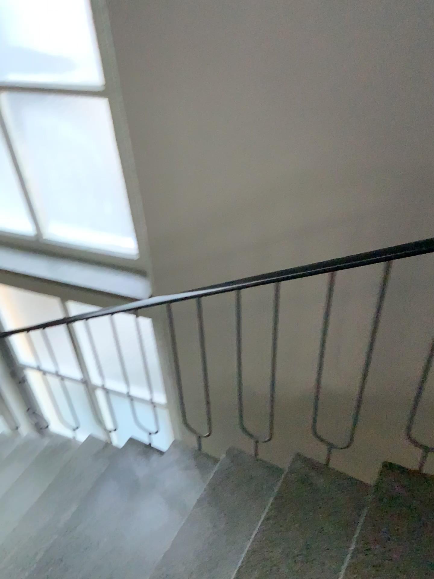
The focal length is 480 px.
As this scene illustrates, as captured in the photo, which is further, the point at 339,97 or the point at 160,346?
the point at 160,346

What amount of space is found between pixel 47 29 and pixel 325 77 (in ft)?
3.94

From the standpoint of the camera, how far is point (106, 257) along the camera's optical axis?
8.46ft

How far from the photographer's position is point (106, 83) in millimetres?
1851

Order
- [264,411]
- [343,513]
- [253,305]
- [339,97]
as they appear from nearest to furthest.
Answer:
[339,97] < [343,513] < [253,305] < [264,411]

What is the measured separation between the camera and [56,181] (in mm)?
2418

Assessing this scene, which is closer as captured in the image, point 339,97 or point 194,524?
point 339,97

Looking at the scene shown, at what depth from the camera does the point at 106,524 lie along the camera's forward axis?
214cm

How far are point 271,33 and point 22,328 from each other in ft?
8.50

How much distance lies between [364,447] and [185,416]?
96cm

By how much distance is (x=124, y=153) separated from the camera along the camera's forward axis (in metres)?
1.96

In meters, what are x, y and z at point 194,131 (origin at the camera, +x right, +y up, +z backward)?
(-0.08, 0.53, -1.69)

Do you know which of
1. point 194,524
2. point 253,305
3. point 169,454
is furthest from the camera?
point 169,454

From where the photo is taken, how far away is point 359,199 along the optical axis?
1614 millimetres

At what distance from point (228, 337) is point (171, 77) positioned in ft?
3.86

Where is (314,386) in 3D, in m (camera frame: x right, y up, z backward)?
(0.46, -0.48, -2.26)

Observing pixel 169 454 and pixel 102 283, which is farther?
pixel 102 283

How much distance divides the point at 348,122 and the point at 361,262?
482 mm

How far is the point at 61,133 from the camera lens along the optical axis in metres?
2.22

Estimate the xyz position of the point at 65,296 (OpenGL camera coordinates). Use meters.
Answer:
(-0.85, -0.07, -2.73)

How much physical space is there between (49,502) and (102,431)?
0.52 metres

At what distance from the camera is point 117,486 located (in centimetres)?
233

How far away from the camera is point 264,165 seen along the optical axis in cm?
167
